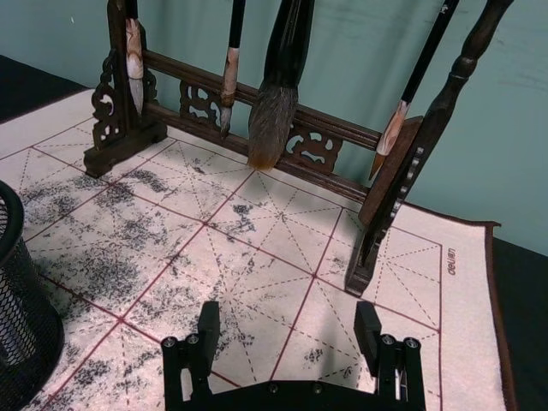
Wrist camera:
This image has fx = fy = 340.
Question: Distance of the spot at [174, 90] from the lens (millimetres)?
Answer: 379

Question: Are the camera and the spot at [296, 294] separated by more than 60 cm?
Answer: no

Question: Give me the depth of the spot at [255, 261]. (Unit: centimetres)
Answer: 26.5

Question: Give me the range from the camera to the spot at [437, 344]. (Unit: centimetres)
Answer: 23.6

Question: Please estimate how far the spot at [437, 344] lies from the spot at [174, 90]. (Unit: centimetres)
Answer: 35.3

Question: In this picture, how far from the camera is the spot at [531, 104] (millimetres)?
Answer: 287

